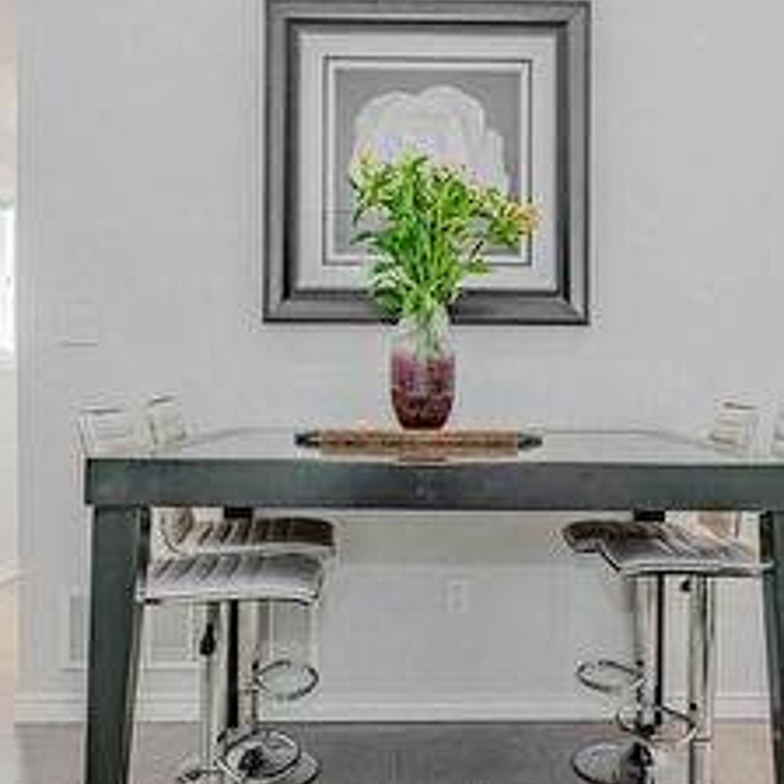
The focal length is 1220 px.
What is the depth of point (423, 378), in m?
2.80
